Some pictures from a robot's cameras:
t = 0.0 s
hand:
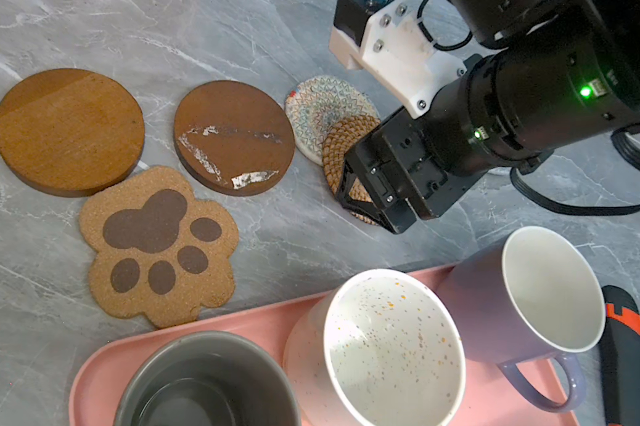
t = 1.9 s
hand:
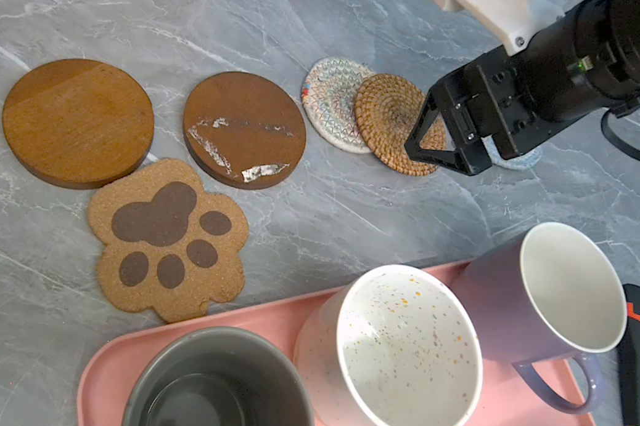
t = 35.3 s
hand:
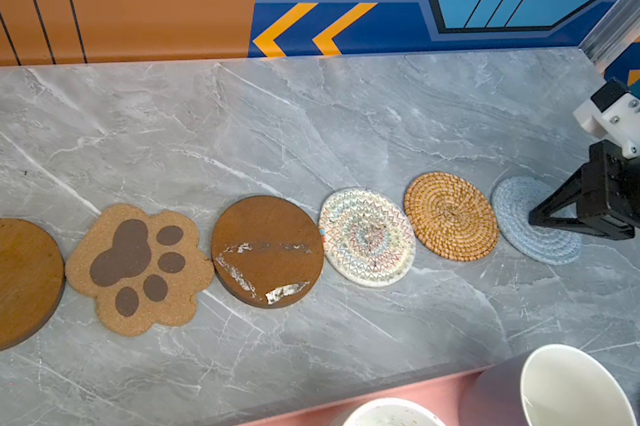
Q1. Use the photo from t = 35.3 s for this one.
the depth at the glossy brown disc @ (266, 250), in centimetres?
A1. 39.3 cm

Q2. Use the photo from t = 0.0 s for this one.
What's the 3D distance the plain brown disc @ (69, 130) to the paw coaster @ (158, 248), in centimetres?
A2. 11.4 cm

